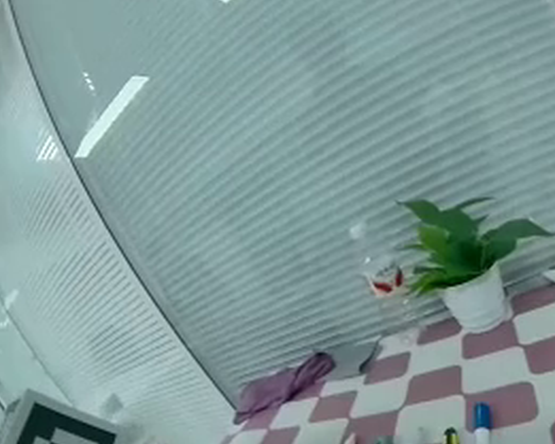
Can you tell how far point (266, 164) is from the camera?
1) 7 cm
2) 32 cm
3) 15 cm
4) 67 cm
4
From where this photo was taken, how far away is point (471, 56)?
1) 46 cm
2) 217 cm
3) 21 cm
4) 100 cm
1
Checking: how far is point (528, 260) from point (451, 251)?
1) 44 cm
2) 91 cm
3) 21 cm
3
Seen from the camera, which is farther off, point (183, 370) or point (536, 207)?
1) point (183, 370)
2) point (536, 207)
1
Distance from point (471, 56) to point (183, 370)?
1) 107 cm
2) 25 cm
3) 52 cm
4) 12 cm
1
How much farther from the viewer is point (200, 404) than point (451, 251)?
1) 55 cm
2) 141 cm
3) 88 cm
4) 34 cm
1
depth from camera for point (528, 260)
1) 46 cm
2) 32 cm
1
